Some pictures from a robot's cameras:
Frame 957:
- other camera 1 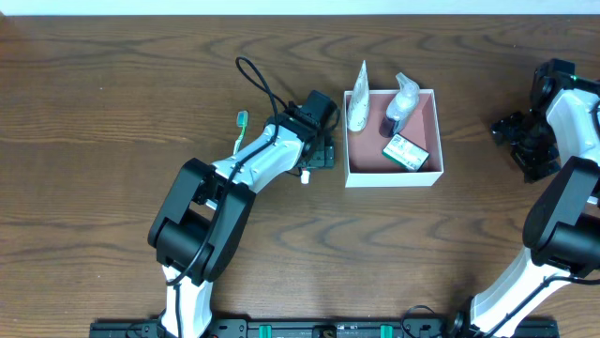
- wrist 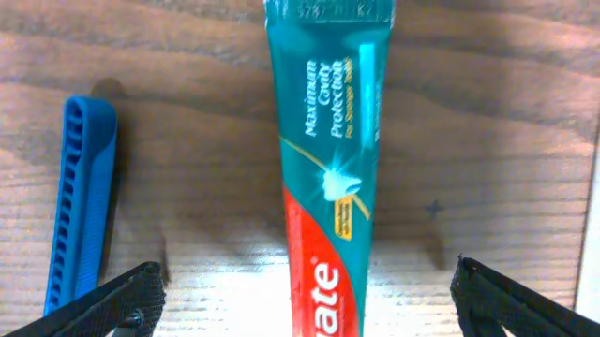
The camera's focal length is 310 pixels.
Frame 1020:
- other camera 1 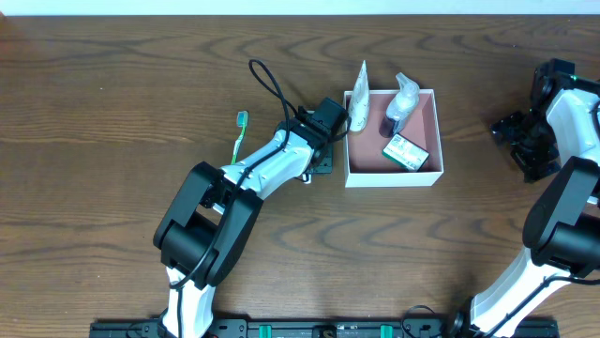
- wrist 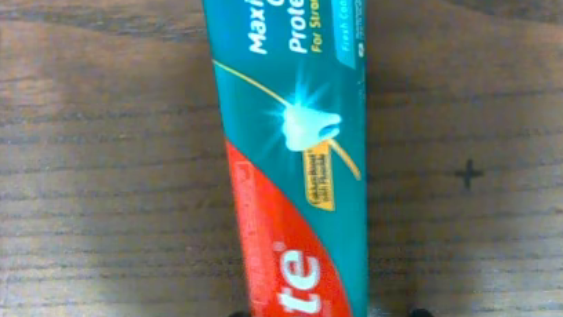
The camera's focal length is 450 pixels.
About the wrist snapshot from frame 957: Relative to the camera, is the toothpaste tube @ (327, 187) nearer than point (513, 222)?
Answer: Yes
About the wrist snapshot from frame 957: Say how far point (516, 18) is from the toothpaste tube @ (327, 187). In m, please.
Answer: Approximately 0.074 m
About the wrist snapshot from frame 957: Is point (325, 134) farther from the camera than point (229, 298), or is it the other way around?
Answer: Point (229, 298)
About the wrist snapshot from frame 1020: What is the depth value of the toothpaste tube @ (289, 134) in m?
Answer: Approximately 0.073 m
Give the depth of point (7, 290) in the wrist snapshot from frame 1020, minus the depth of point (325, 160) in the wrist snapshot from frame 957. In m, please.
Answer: 0.026 m
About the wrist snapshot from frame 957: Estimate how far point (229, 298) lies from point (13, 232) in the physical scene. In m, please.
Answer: Approximately 0.071 m
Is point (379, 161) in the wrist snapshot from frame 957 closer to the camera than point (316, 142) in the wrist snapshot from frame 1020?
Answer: No
